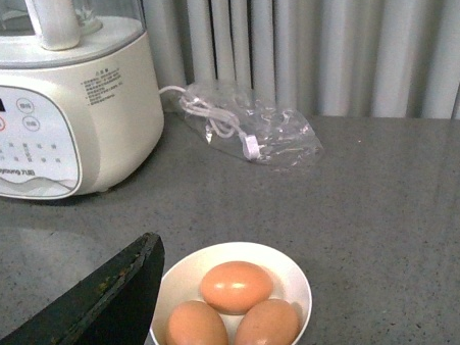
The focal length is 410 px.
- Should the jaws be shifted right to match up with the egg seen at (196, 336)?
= No.
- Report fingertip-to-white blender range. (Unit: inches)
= 14.7
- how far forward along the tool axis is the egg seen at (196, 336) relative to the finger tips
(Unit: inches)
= 4.0
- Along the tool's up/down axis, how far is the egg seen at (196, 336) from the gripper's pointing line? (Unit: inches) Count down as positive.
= 6.9
